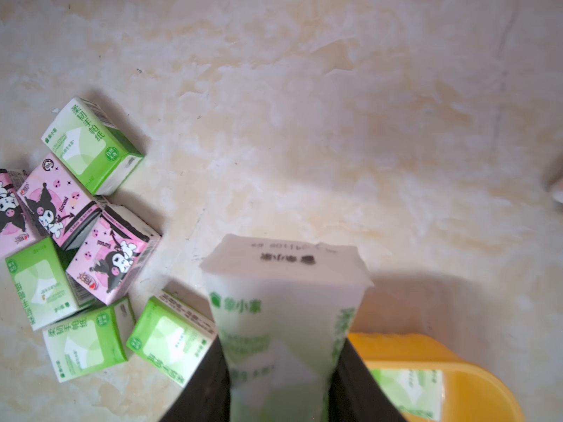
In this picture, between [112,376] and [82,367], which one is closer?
[82,367]

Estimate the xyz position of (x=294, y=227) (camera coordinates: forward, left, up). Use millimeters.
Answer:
(239, -13, -15)

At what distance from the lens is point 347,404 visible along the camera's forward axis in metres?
0.068

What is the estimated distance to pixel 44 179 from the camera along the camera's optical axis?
0.222 meters

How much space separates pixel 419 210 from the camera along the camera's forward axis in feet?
0.773

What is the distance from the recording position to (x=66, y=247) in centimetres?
22.5

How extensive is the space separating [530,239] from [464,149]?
0.101 metres

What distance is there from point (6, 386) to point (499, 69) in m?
0.595

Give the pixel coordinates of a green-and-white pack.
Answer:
[284, 292]

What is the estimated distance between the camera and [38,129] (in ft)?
0.814

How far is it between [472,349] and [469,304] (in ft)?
0.136

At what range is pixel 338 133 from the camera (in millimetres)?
238

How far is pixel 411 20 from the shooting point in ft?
0.774

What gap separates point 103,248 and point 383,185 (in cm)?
27.4

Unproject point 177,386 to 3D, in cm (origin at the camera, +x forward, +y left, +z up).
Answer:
(24.7, 10.9, -17.1)

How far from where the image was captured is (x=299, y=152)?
9.41 inches

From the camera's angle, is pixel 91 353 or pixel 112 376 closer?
pixel 91 353
